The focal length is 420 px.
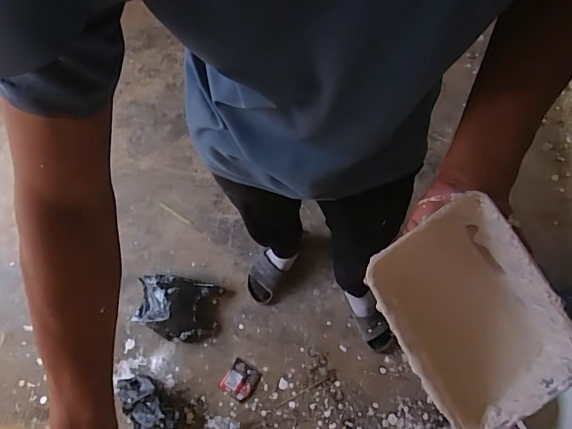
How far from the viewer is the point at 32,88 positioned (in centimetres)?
27.4

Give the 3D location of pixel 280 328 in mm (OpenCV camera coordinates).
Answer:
(-18, 340, 1263)

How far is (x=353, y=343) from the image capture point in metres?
1.247

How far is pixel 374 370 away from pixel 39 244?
1072 mm

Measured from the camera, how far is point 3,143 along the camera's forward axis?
1412 millimetres

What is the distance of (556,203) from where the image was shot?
135.4 centimetres

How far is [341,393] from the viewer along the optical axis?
1.203 metres

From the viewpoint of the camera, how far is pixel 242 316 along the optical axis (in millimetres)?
1265

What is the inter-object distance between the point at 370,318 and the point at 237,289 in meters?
0.401

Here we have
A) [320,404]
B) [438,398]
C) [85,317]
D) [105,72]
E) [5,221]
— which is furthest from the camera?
[5,221]

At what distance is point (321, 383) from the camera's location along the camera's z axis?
1214mm

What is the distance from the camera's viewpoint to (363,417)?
118.8 centimetres

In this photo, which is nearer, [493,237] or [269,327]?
[493,237]

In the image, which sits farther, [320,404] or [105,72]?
[320,404]

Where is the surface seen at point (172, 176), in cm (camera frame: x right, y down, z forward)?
(-37.6, -12.5, 137.8)

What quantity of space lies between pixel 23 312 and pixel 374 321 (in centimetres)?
103.5

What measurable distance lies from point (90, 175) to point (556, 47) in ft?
1.351

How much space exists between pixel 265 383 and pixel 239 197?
71.0 centimetres

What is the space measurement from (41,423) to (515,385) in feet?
4.008

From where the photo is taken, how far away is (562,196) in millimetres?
1345

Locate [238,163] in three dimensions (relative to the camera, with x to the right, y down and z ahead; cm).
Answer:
(-6.6, -7.0, 57.1)

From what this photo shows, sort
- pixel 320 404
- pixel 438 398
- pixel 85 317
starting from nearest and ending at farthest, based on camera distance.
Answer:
1. pixel 438 398
2. pixel 85 317
3. pixel 320 404

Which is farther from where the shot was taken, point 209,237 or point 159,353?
point 209,237
